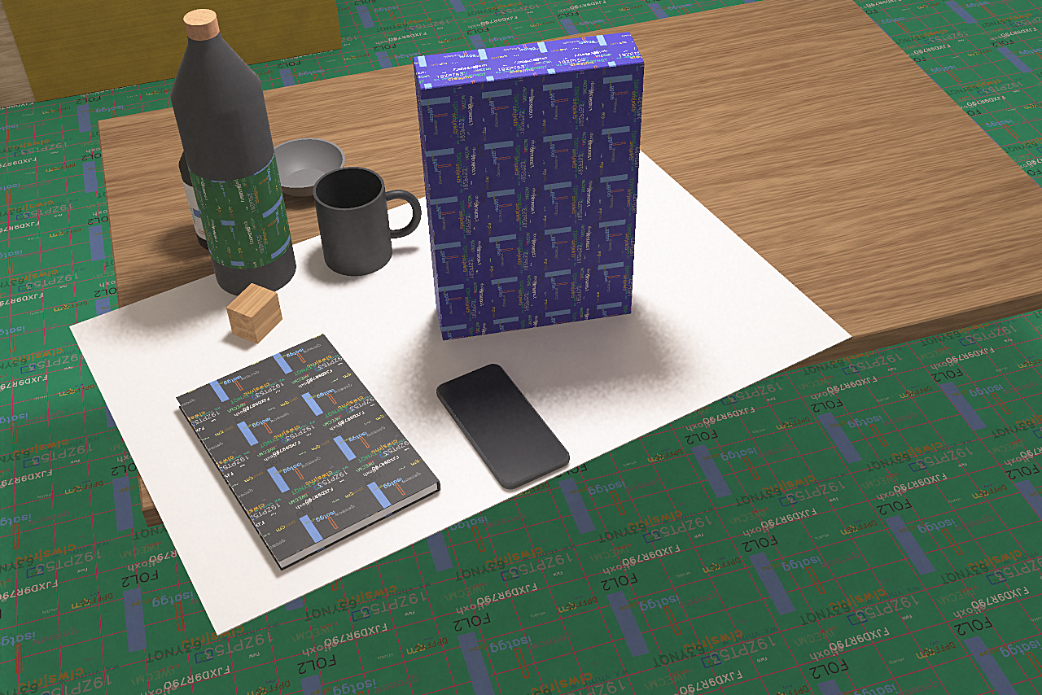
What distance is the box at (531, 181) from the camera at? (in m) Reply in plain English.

Somewhere near 1.18 m.

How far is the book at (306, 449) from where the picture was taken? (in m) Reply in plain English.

It's about 1.18 m away.

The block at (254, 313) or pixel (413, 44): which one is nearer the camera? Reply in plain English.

I'd say the block at (254, 313).

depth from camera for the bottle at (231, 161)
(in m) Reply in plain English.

Depth: 1.23 m.

